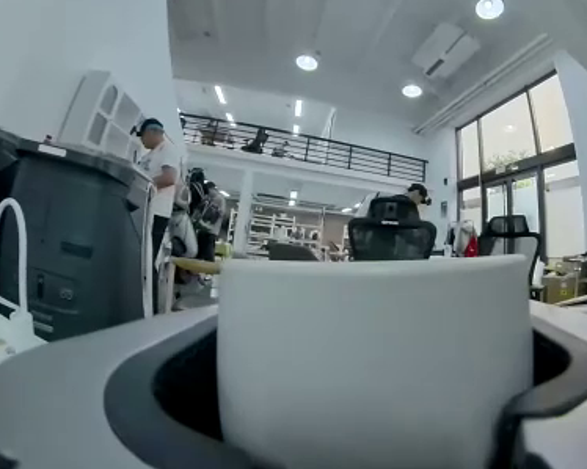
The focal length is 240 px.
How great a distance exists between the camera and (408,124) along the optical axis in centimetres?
576.5

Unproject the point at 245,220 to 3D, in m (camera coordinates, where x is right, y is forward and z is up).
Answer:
(-1.121, 5.761, 0.314)

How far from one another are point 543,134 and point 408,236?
14.102 feet

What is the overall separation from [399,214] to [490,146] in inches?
194.50

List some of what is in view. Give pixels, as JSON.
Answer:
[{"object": "mug", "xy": [371, 385]}]

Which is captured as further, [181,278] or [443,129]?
[443,129]

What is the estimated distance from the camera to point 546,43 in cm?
158.6

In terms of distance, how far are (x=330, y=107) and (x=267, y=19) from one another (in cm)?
296.5

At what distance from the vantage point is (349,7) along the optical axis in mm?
3422

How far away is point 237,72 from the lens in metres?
5.961

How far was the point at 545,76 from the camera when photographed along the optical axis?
6.901 feet

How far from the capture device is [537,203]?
278.2 centimetres

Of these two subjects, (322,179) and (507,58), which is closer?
(507,58)

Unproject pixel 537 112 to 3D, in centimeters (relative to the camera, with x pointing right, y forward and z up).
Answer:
(447.0, 247.7, 217.5)

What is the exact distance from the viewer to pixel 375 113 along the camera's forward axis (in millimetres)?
6051

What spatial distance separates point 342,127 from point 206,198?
14.593 ft

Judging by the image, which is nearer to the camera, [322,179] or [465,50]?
[465,50]

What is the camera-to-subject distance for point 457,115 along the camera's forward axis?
172.16 inches
